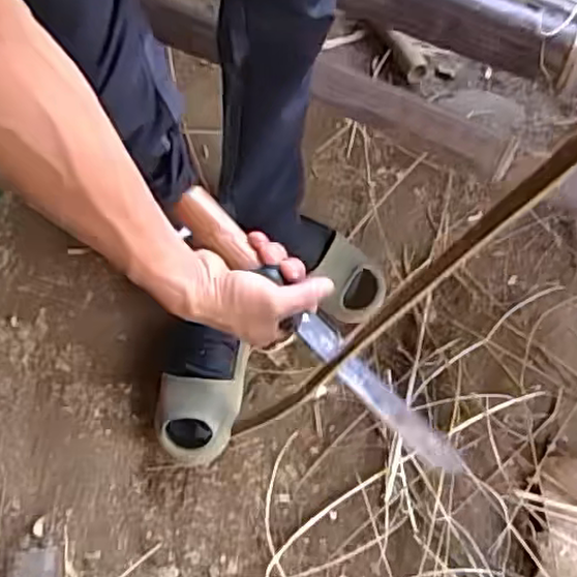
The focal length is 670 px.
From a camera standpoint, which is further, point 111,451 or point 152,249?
point 111,451

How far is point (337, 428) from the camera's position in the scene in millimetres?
935

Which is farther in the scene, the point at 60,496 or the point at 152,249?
the point at 60,496

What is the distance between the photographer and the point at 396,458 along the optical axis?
0.896 meters

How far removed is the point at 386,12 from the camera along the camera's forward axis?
2.778 ft

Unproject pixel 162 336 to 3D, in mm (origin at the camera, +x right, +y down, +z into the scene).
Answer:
(-183, 76, 1006)

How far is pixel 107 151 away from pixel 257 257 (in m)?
0.159

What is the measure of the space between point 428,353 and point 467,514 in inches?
9.39

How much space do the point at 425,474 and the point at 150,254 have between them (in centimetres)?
56.4

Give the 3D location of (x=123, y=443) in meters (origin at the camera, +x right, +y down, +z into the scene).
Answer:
(-0.228, 0.218, 0.932)

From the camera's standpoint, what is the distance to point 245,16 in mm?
742

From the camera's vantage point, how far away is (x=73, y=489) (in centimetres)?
89.6

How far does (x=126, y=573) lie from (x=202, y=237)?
517mm

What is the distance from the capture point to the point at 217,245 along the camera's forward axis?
21.91 inches

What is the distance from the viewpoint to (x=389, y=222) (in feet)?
3.616

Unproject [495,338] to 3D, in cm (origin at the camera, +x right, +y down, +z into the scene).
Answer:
(30.9, 7.7, 98.5)

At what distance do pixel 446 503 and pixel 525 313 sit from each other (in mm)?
319

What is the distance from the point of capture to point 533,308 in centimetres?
99.6

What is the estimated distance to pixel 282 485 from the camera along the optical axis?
2.946 ft

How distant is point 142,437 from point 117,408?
56 millimetres
